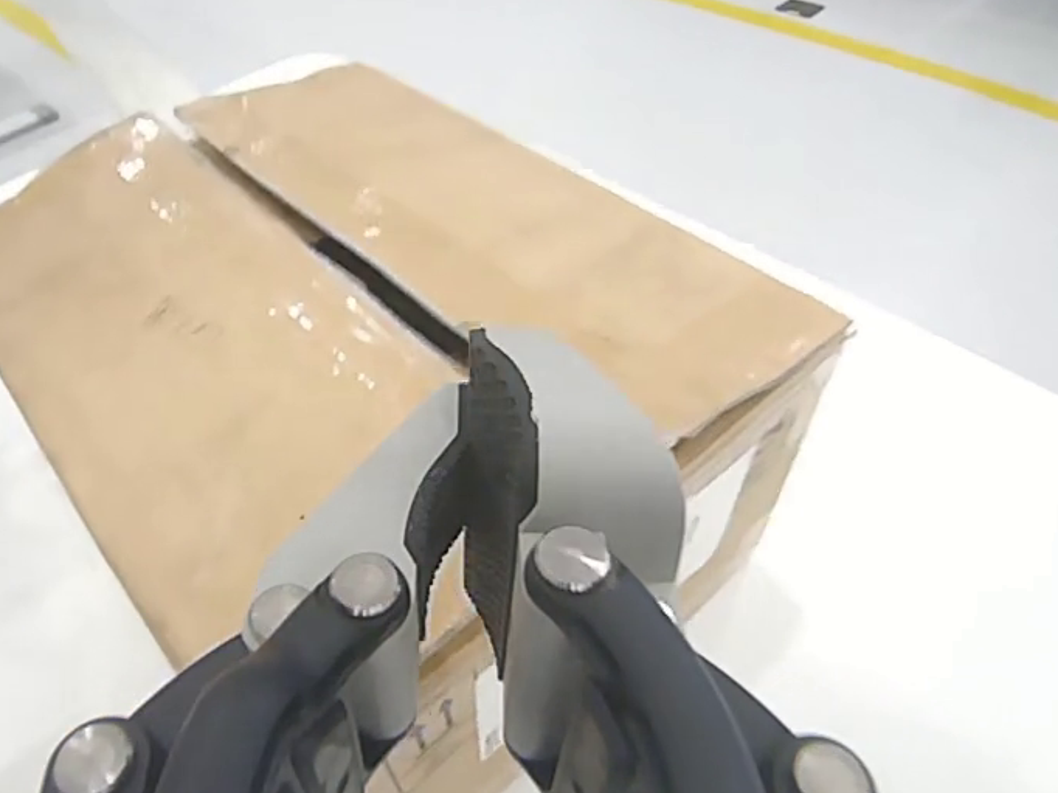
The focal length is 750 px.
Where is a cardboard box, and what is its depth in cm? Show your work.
Position in the image: (213, 323)
Opposite edges: (9, 388), (831, 309)
Apparent size = √((831 - 9)² + (388 - 309)²) = 826 px
Real size ≈ 29.9 cm
Distance from the camera = focal length · real size / apparent size = 750 · 29.9 / 826 = 27.1 cm
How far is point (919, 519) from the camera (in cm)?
38.8
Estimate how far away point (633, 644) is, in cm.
7.8
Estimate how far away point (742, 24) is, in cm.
211.5
